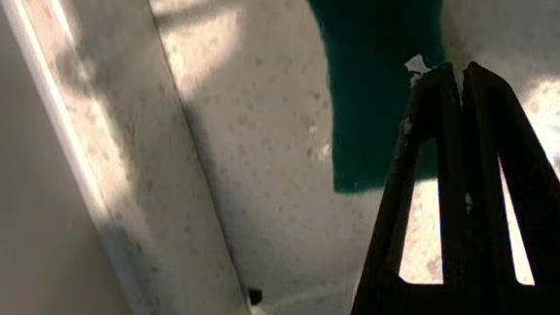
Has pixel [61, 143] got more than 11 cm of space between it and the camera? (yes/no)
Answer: yes
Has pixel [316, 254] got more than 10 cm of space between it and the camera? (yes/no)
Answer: yes
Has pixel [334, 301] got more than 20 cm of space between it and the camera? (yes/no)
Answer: yes
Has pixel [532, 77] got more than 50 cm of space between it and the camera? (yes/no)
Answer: no
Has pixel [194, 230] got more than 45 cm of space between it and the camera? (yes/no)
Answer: no
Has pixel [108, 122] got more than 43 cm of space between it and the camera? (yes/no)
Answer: no
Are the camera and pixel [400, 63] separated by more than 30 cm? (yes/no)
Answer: no
